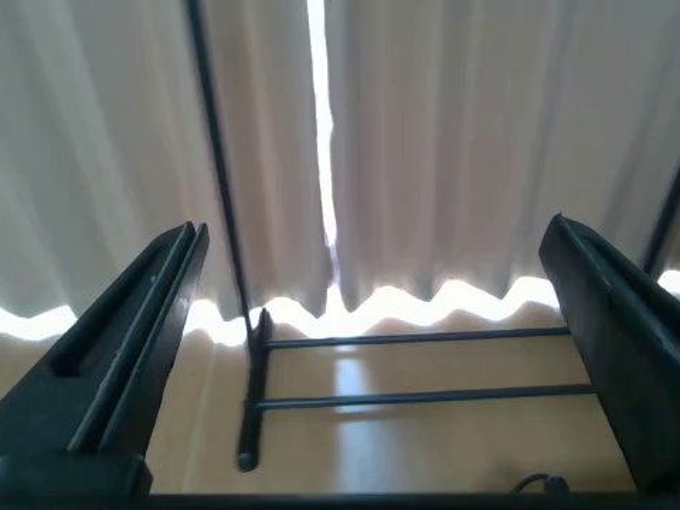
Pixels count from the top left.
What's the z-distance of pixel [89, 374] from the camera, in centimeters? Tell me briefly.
Seen from the camera, pixel [89, 374] lies at a depth of 13.2 centimeters.

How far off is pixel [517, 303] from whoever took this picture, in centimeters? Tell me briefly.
Seen from the camera, pixel [517, 303] lies at a depth of 113.6 centimeters.

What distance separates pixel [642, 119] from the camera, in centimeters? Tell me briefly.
The z-distance from the camera to pixel [642, 119] is 90.3 centimeters.

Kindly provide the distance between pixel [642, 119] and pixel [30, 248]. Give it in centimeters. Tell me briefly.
The segment joining pixel [642, 119] and pixel [30, 248] has a length of 130.5 centimeters.

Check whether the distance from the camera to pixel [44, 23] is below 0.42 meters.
nope

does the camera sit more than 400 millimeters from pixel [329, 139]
yep

